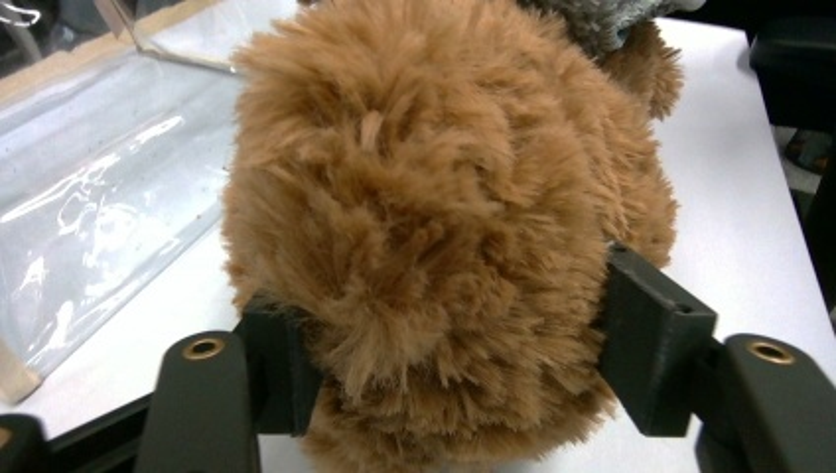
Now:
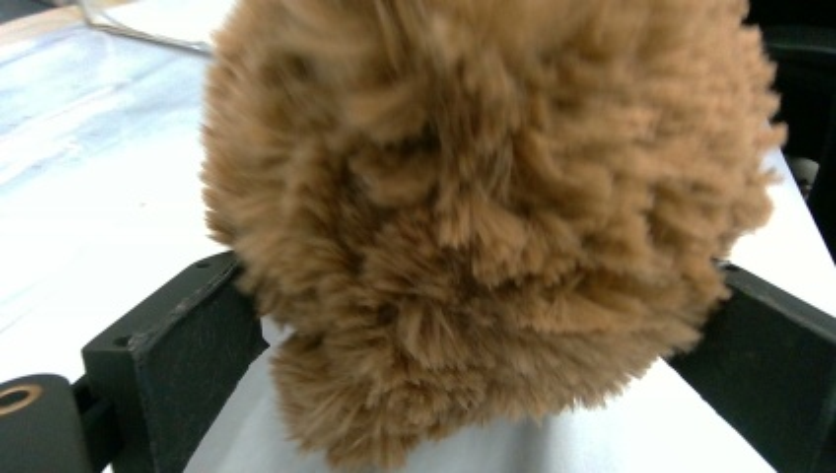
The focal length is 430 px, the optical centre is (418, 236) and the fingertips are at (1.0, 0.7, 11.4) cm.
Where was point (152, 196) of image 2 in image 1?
[205, 209]
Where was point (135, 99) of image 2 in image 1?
[184, 121]
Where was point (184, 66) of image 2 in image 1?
[224, 87]
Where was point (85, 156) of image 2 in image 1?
[149, 176]
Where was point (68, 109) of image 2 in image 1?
[131, 134]
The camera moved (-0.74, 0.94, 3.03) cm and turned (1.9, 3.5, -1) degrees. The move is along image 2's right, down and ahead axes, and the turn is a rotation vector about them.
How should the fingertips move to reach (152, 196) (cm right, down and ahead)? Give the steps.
In image 1: (205, 209)
Lens distortion: small
Without the rotation = (205, 209) rotated by (-1.9, -3.5, 1) degrees = (172, 219)
Parallax in y = 219 - 196 = 23 px
Pixels from centre = 219 - 236 = -17 px
Depth = (focal length · move down - pixels from centre · move ahead) / parallax = (430 · 0.94 - (-17) · 3.03) / 23 = (404.2 - (-51.51)) / 23 = 455.71 / 23 = 19.8 cm
Right of the camera ≈ -12.4 cm
Down from the camera ≈ -1.9 cm
Offset = (right, down, depth) - fingertips = (-12.4, -1.9, 19.8) - (1.0, 0.7, 11.4) = (-13.4, -2.6, 8.4) cm
Would closing now pinch that exact spot? no
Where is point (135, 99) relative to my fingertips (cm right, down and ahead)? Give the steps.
In image 1: (184, 121)
Lens distortion: small
Without the rotation = (184, 121) rotated by (-1.9, -3.5, 1) degrees = (153, 128)
Parallax in y = 128 - 99 = 29 px
Pixels from centre = 128 - 236 = -108 px
Depth = (focal length · move down - pixels from centre · move ahead) / parallax = (430 · 0.94 - (-108) · 3.03) / 29 = (404.2 - (-327.24)) / 29 = 731.44 / 29 = 25.2 cm
Right of the camera ≈ -16.8 cm
Down from the camera ≈ -8.2 cm
Offset = (right, down, depth) - fingertips = (-16.8, -8.2, 25.2) - (1.0, 0.7, 11.4) = (-17.8, -8.9, 13.8) cm
Would closing now pinch that exact spot? no
